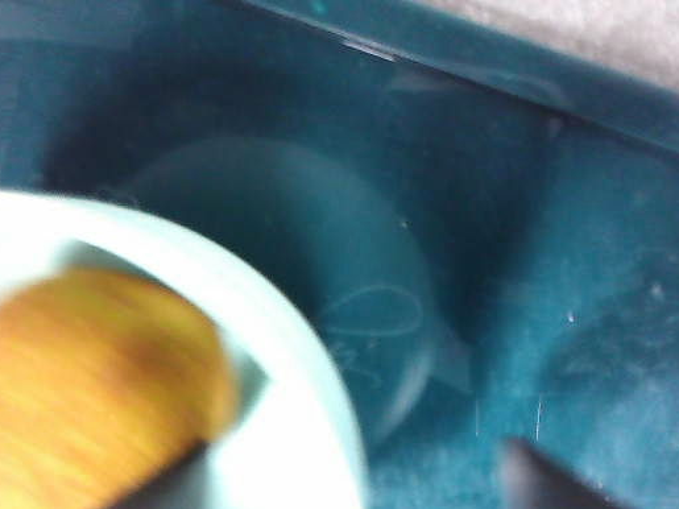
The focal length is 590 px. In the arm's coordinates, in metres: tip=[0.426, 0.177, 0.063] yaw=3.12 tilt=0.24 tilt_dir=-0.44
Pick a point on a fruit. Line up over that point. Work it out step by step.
Fruit: at (66, 402)
Spot straight below the gripper: (364, 457)
Offset right in the picture ≈ -0.050 m
Offset up in the picture ≈ 0.017 m
Picture right, in the arm's axes = (cos(yaw), sin(yaw)) = (cos(3.12), sin(3.12)) = (-1.000, 0.022)
Picture up, in the arm's axes = (-sin(yaw), cos(yaw)) = (-0.022, -1.000)
Move = offset right × picture right + offset up × picture up = -0.050 × (-1.000, 0.022) + 0.017 × (-0.022, -1.000) = (0.050, -0.018) m
Target = tip + move = (0.426, 0.177) + (0.050, -0.018) = (0.476, 0.159) m
Distance to move = √(0.050² + (-0.018)²) = 0.053 m
Lined up to begin with (within 0.02 m)? 0.053 ≥ 0.02, so no
